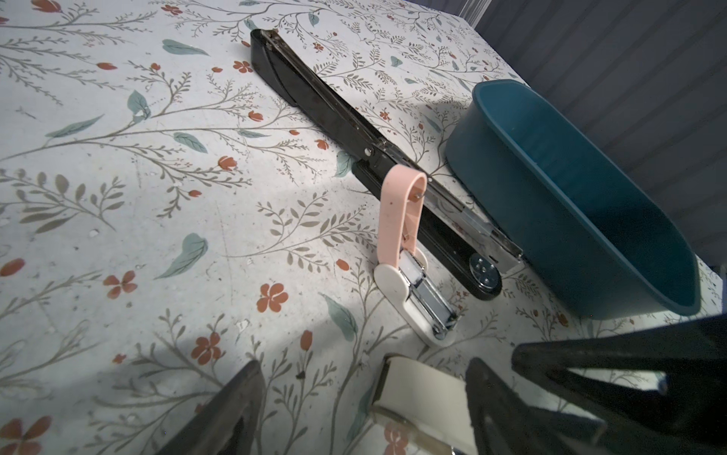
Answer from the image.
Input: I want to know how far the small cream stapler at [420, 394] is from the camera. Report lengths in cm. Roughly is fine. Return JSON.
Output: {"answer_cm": 12}
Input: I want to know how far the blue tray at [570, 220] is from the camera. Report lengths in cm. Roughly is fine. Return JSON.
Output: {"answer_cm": 20}
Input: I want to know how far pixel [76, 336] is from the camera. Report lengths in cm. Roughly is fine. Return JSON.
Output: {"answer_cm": 11}
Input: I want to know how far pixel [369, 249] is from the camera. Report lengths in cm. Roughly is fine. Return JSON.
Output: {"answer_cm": 19}
